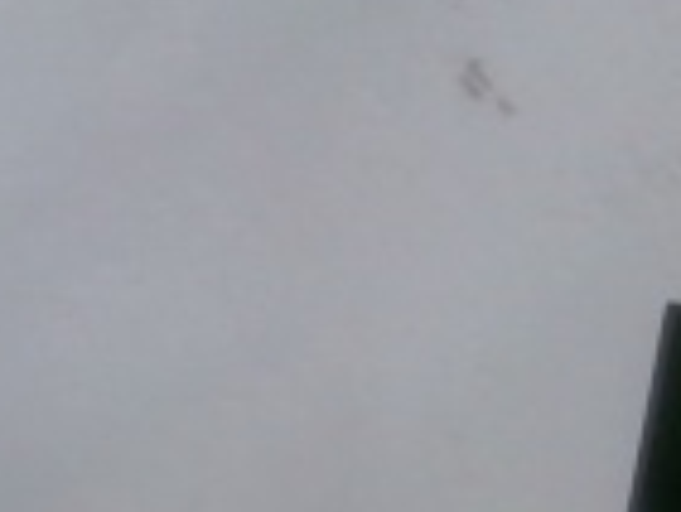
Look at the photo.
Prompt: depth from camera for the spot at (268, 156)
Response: 26.3 cm

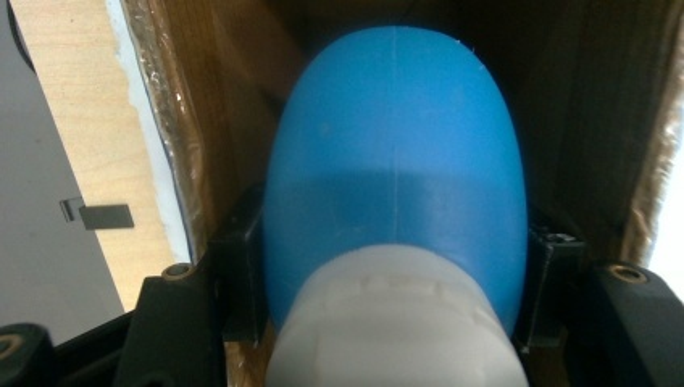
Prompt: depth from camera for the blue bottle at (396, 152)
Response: 7.0 cm

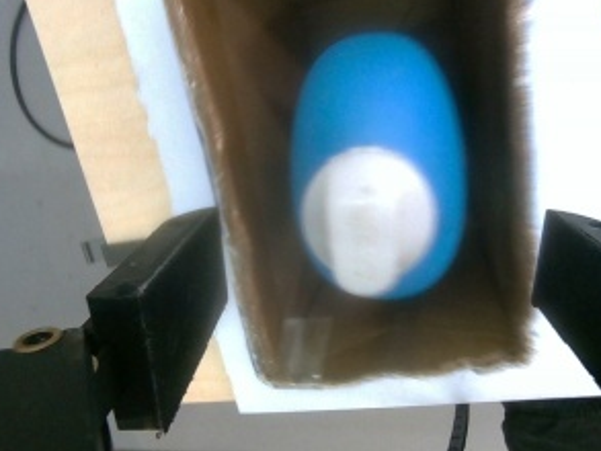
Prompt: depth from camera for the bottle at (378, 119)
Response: 13.5 cm

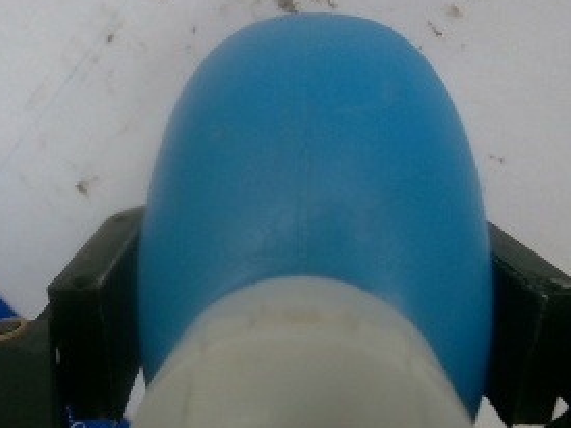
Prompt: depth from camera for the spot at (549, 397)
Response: 8.0 cm

